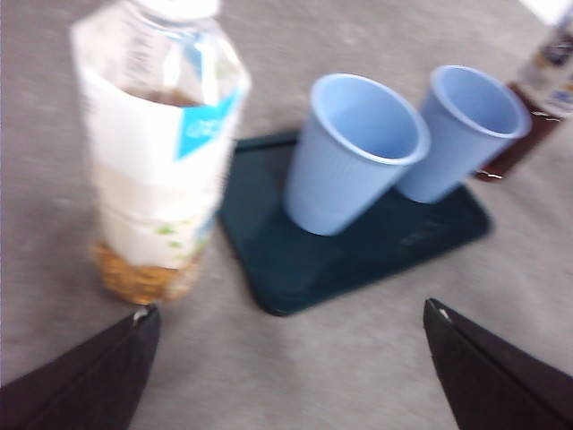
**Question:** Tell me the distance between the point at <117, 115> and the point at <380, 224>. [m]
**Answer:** 0.273 meters.

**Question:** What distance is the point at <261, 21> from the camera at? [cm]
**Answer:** 51.1 centimeters.

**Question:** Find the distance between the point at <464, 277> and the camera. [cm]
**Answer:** 37.3 centimeters.

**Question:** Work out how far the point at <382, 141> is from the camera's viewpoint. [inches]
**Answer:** 12.5 inches.

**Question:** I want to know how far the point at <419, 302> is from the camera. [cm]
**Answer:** 34.1 centimeters.

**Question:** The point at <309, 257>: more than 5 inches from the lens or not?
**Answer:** Yep.

